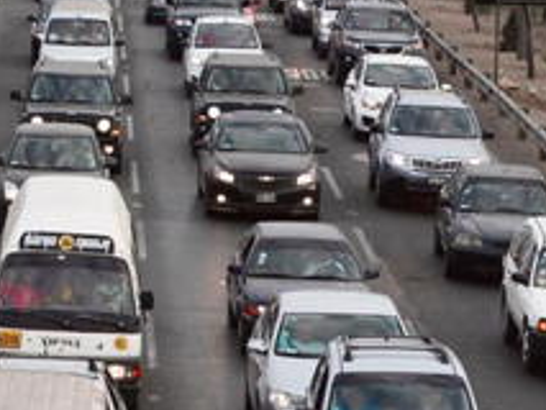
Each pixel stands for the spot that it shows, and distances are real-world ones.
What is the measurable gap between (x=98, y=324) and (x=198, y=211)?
1438cm

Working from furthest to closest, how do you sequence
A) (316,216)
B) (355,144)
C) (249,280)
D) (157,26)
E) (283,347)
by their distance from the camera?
1. (157,26)
2. (355,144)
3. (316,216)
4. (249,280)
5. (283,347)

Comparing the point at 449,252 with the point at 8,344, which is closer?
the point at 8,344

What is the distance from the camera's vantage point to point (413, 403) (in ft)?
74.6

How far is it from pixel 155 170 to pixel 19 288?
702 inches

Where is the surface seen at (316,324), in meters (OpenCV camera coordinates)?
(0.43, 1.17, 25.94)

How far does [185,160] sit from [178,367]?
1609 centimetres

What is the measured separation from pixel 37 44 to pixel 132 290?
95.9 ft

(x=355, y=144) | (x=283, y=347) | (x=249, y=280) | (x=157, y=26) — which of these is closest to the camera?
(x=283, y=347)

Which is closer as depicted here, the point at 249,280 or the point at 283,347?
the point at 283,347

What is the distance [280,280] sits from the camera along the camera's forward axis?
3017cm

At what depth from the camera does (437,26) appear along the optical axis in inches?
2728

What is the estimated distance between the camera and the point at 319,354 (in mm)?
25419

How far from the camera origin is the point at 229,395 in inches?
1115

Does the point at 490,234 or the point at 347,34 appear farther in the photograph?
the point at 347,34

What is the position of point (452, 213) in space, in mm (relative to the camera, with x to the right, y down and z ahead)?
(2434, 122, 35894)

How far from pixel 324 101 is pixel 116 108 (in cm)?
1099

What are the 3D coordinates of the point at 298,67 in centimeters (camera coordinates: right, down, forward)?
(57, -307, 5928)

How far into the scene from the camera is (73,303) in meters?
26.5

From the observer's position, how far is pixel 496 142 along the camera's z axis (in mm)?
48699

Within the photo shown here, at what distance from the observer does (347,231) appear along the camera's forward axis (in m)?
39.0

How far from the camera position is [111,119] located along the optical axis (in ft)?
141

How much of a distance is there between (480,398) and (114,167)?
51.7 feet
